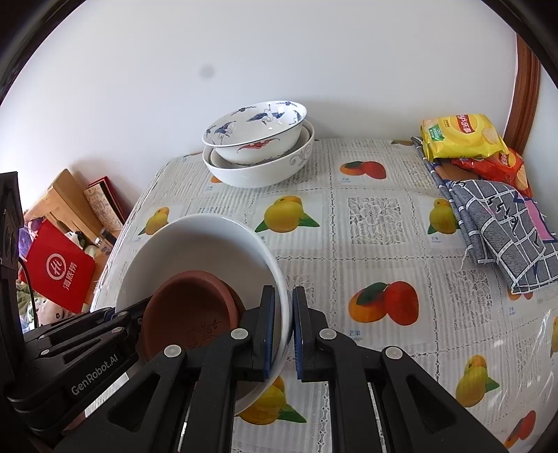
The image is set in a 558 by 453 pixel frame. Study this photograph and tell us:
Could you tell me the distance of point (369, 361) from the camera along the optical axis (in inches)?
2.56

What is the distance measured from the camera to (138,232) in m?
0.347

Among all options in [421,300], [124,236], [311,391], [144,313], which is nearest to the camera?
[144,313]

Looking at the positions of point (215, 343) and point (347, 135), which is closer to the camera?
point (215, 343)

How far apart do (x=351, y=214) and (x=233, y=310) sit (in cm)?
23.4

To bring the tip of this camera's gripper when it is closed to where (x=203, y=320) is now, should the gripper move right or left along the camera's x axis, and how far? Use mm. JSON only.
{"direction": "left", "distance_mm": 50}

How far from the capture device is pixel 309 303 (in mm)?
226

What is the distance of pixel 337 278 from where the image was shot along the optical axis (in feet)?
0.783

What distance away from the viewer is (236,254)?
0.133 meters

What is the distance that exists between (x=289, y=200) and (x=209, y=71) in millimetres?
331

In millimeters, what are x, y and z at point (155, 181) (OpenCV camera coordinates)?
(-312, -139, 444)

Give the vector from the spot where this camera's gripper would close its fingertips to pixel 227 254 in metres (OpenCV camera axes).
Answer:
(-0.037, -0.026, 0.006)

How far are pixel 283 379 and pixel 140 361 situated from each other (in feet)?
0.460

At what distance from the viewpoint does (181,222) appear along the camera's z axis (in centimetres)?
13.0

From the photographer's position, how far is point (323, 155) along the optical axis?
1.265ft

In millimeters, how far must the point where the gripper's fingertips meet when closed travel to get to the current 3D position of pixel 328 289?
117

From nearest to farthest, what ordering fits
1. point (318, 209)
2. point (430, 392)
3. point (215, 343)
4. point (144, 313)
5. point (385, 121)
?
point (430, 392) → point (215, 343) → point (144, 313) → point (318, 209) → point (385, 121)

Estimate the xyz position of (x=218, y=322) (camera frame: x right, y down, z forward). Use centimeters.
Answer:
(-3.9, 5.1, 11.9)

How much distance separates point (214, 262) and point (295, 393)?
153mm

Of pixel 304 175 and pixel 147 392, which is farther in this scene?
pixel 304 175

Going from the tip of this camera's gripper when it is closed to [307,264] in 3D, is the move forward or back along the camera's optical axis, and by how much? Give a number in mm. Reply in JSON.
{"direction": "forward", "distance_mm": 127}

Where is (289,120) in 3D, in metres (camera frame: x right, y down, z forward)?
(0.011, -0.217, 0.355)

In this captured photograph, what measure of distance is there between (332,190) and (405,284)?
0.177 metres

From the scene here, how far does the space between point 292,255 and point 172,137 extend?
0.441m

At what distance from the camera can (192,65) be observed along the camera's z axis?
0.309m

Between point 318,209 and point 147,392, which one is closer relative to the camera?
point 147,392

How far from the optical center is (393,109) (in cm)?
35.4
